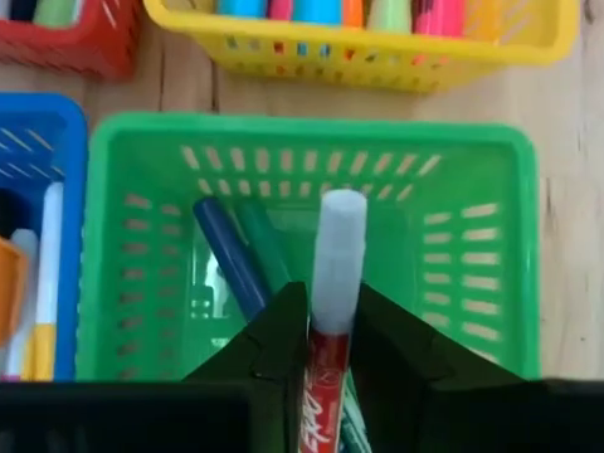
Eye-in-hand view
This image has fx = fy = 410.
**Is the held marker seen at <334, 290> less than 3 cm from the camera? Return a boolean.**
False

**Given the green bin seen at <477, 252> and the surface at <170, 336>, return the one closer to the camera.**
The green bin seen at <477, 252>

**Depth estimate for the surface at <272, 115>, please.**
16.2 cm

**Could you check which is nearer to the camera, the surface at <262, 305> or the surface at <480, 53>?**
The surface at <480, 53>

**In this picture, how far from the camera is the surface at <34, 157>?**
12.8 cm

